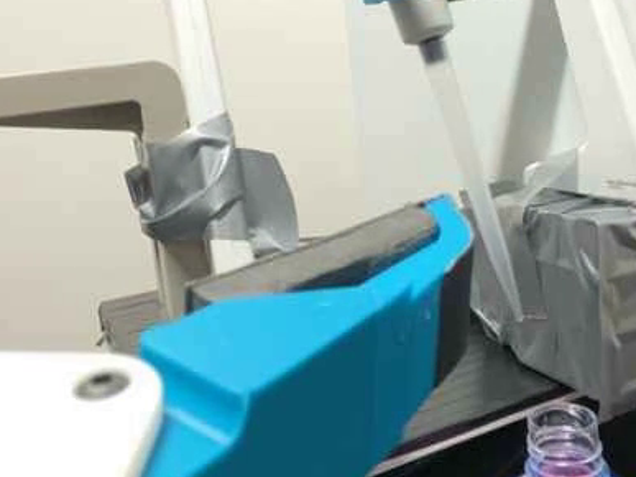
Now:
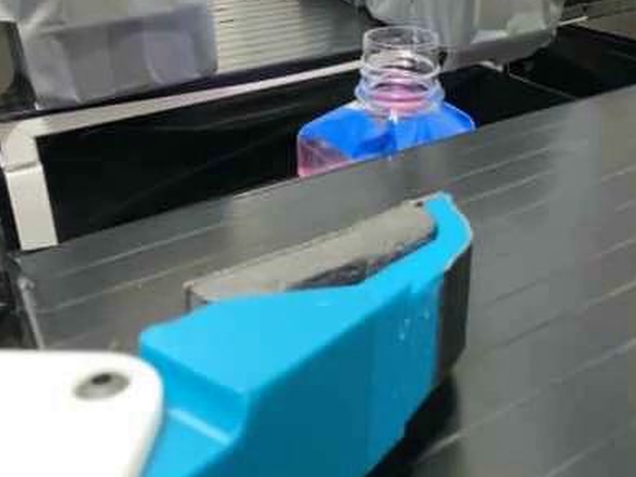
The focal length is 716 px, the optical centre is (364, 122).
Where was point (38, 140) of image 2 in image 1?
out of view
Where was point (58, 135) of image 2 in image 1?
out of view
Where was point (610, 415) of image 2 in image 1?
out of view
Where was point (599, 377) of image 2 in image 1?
out of view
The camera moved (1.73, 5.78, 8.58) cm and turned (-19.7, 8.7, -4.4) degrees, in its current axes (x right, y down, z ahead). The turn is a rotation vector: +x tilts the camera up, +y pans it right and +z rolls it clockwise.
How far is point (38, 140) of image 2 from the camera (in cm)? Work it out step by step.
Same point in image 1: out of view, so can't triangulate
Estimated depth ≈ 32.8 cm
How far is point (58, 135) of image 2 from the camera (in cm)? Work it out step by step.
Same point in image 1: out of view, so can't triangulate
Estimated depth ≈ 33.3 cm
